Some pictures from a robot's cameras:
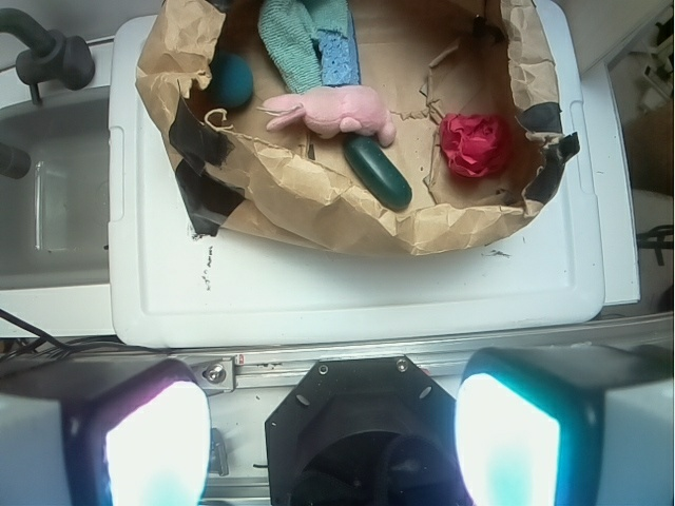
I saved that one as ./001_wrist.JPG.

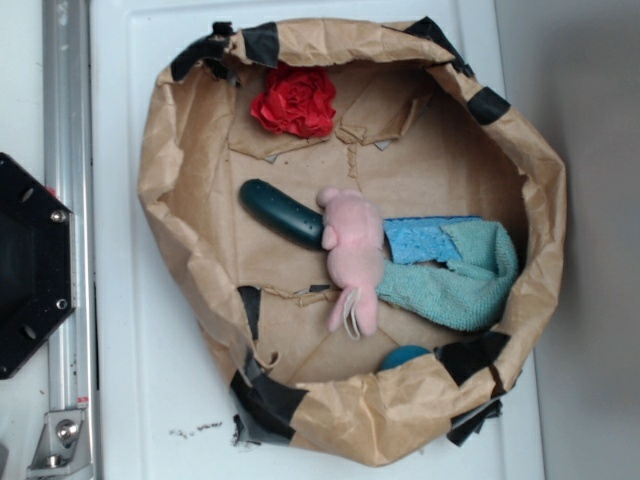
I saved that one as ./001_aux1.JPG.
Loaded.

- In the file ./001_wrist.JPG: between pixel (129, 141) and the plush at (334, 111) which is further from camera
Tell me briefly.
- I think pixel (129, 141).
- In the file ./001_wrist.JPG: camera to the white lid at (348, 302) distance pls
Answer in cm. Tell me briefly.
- I'd say 28.4 cm.
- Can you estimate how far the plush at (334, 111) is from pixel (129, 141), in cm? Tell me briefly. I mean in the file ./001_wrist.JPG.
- About 18.5 cm apart.
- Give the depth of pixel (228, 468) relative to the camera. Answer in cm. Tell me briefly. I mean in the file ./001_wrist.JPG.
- About 28.4 cm.
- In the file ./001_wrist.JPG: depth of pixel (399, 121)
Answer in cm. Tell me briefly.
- The depth is 29.3 cm.
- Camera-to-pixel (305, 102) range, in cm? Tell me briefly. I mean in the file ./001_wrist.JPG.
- Roughly 25.7 cm from the viewpoint.
